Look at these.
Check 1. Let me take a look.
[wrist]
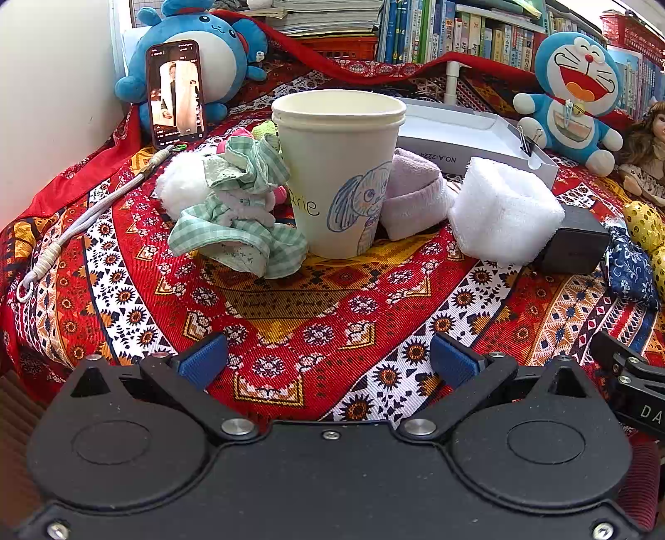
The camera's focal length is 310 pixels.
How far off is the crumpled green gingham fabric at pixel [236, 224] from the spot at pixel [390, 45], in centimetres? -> ~52.8 cm
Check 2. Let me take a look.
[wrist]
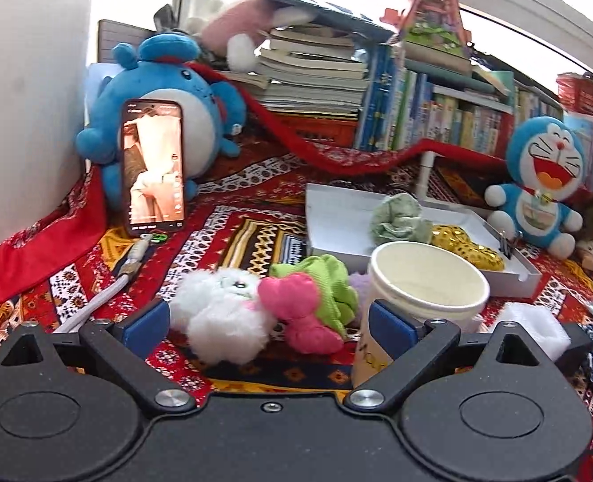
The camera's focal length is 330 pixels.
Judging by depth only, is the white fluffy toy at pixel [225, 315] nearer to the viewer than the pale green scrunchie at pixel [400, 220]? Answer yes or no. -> yes
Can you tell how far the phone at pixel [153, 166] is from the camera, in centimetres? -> ~36.1 cm
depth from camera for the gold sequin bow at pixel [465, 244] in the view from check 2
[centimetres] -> ~36.5 cm
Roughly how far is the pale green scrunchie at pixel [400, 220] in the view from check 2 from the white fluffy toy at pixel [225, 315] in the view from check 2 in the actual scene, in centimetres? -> ~27.2 cm
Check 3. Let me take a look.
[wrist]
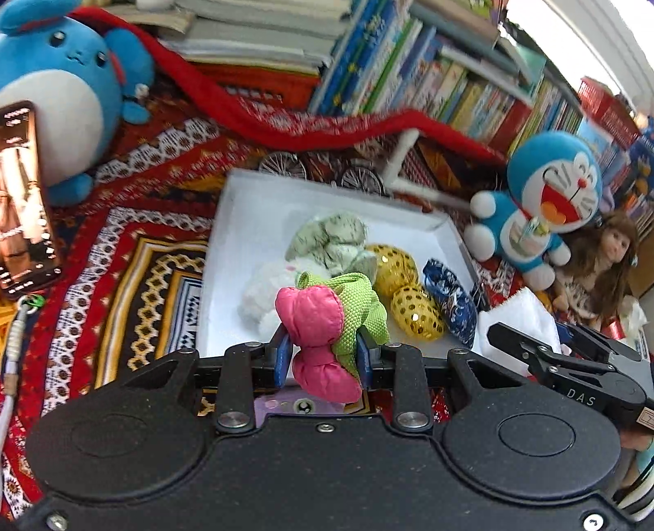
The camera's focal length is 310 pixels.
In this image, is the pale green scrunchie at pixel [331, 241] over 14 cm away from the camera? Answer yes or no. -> yes
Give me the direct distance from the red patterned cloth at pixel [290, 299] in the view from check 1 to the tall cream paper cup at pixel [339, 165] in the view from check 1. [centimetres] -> ~7.9 cm
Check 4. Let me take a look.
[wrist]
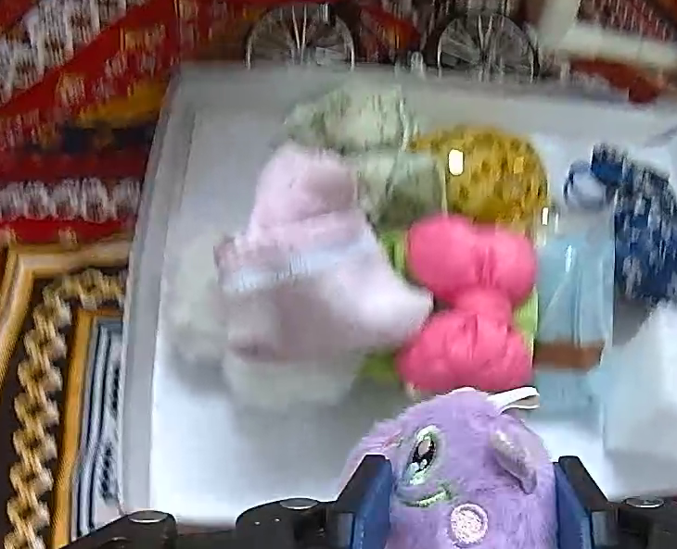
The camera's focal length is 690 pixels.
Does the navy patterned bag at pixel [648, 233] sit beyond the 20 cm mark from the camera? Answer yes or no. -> yes
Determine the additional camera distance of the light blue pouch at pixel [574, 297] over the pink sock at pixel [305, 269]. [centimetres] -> ~4.9 cm
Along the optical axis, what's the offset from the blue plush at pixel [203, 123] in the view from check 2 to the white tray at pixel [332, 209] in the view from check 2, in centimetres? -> ~7.7 cm
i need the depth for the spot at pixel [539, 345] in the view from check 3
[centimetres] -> ~16.3 cm
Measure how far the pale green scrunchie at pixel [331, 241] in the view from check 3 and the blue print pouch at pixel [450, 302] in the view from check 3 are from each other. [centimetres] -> ~12.7 cm
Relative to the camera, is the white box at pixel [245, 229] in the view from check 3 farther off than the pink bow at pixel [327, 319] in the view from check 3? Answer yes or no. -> yes
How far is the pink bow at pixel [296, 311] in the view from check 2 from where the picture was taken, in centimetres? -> ~21.6 cm
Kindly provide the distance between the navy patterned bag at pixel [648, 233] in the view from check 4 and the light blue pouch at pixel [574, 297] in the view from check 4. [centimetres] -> ~6.2 cm
